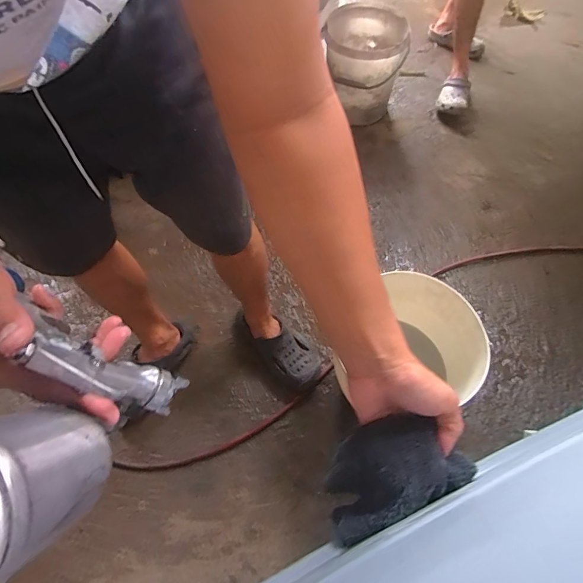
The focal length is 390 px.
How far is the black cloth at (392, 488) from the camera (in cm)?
40.1
